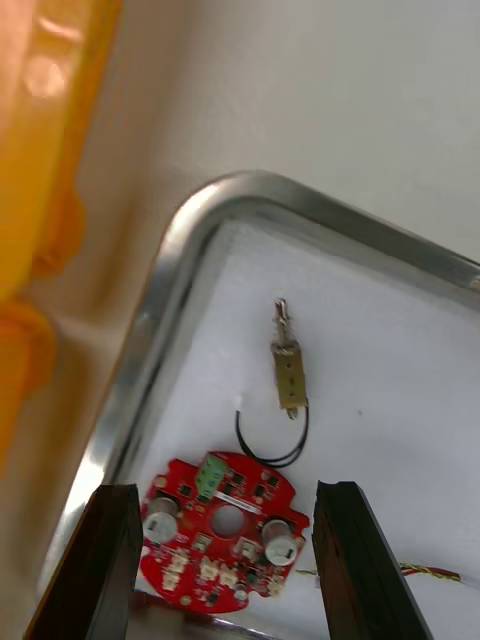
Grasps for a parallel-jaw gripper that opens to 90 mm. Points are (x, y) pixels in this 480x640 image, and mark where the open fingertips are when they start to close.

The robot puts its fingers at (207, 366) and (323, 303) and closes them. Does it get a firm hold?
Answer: No

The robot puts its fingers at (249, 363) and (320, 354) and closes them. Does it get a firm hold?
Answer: Yes

